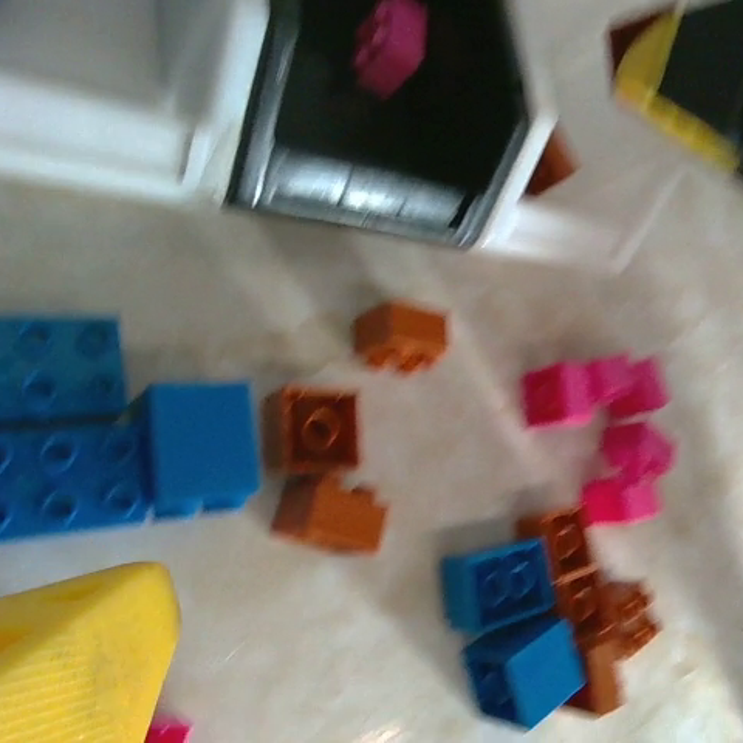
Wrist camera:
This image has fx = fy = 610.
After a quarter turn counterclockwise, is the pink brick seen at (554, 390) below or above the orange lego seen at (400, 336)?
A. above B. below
A.
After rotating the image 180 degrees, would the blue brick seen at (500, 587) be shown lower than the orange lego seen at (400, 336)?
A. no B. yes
A.
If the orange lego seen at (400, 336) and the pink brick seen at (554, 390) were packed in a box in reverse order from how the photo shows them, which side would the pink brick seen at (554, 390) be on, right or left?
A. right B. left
B.
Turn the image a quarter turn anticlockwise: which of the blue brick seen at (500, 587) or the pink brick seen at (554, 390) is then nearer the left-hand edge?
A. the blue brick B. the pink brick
B.
